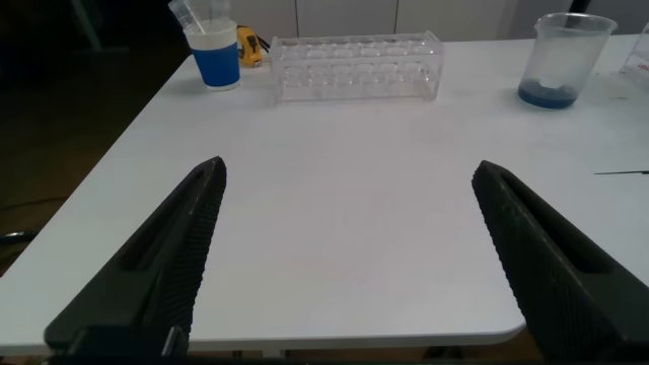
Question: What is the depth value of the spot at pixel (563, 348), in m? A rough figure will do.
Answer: I'd say 0.07 metres.

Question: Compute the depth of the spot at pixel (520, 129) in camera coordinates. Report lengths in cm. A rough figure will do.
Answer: Roughly 41 centimetres.

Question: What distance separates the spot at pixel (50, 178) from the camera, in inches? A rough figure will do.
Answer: About 63 inches.

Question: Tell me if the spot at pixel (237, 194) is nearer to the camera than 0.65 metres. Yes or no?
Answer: Yes

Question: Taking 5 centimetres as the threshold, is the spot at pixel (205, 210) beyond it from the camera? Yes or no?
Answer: Yes

